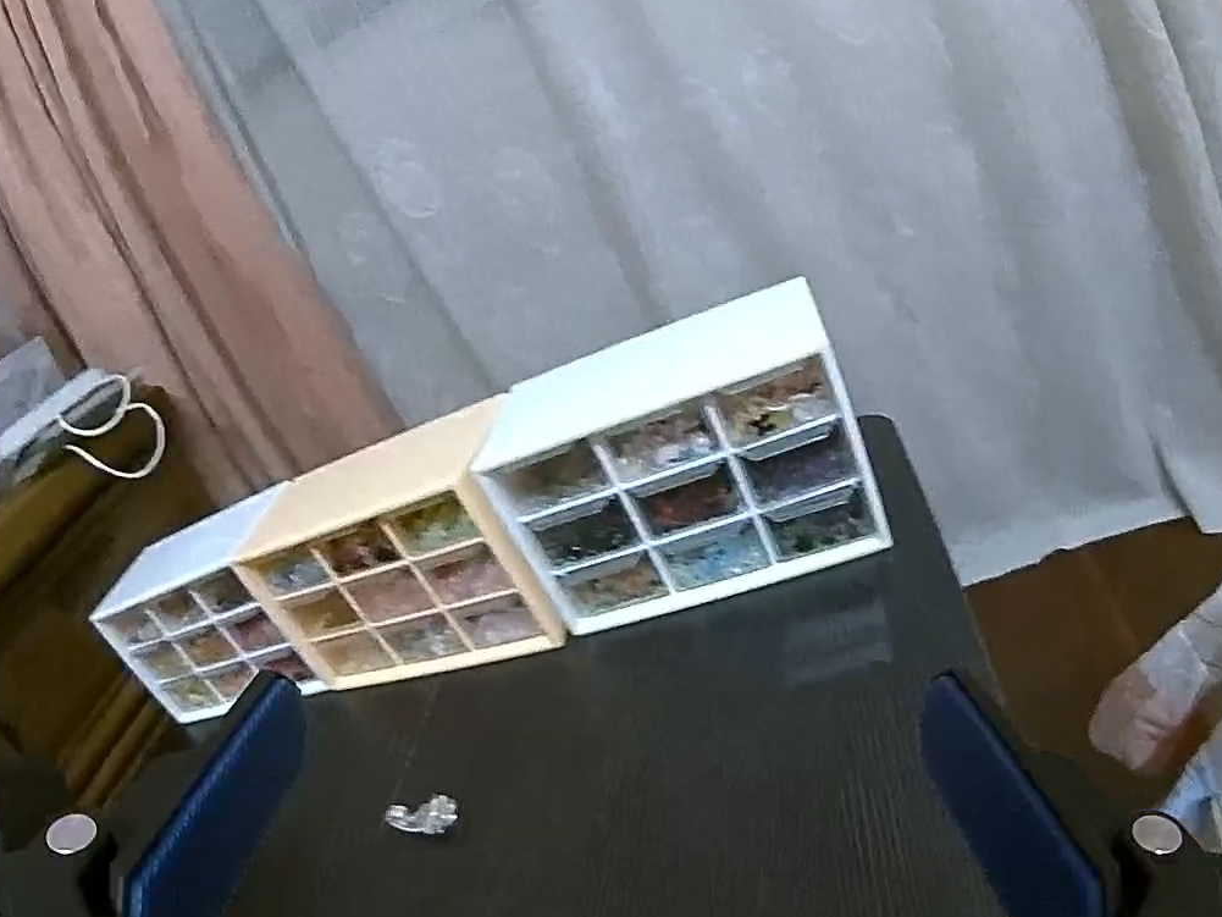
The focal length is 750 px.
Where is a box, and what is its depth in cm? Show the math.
Position in the image: (687, 465)
Edges: (508, 529), (851, 410)
Span in the image = √((851 - 508)² + (529 - 410)²) = 363 px
Actual span ≈ 17.9 cm
Depth = focal length × actual span / span in the image = 750 × 17.9 / 363 = 37.0 cm
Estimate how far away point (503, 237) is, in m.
0.843
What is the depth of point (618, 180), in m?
0.788
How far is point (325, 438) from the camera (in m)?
0.892
